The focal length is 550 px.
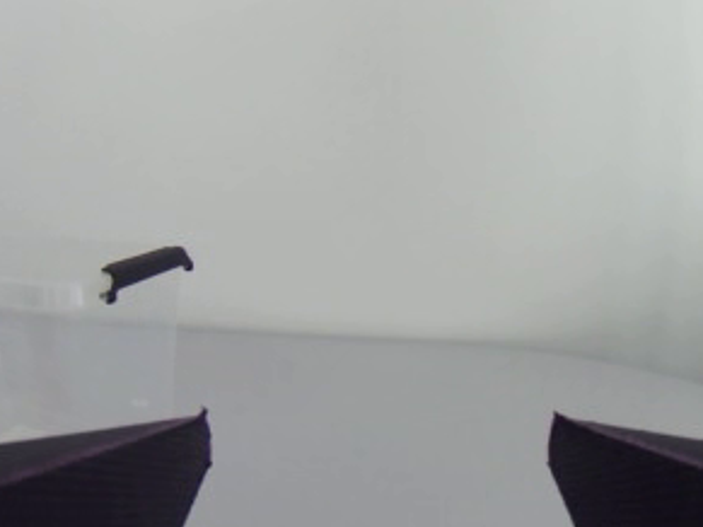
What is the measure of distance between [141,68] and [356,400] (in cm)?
57.4

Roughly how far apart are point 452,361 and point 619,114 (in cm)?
45.1

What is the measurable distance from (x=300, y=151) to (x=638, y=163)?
51.2cm

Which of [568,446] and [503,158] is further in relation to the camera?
[503,158]

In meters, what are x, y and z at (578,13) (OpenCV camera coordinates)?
(0.335, -0.382, 0.718)

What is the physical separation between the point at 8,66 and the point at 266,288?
59.2 centimetres

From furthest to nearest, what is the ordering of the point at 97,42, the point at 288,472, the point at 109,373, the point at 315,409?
the point at 97,42, the point at 315,409, the point at 288,472, the point at 109,373

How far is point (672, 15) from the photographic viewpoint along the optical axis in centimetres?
70.8

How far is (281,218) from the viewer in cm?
78.9

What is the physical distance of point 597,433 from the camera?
8.0 centimetres

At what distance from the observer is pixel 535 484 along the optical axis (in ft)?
1.373

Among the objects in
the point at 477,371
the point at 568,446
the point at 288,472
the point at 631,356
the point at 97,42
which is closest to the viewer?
the point at 568,446

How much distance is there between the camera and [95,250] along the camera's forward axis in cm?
49.2

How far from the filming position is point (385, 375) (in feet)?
2.165

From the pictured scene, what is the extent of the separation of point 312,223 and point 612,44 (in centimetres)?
53.2

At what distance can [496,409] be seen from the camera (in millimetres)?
566

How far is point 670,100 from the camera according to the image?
734 millimetres

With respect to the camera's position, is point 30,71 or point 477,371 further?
point 30,71

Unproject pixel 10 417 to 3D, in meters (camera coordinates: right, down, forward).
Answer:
(-0.257, 0.110, 0.343)

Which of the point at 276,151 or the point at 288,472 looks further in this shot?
the point at 276,151

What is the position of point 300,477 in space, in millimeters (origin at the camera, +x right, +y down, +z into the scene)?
(-43, 175, 428)

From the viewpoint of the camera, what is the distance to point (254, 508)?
37.9 cm

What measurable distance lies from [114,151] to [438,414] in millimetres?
605
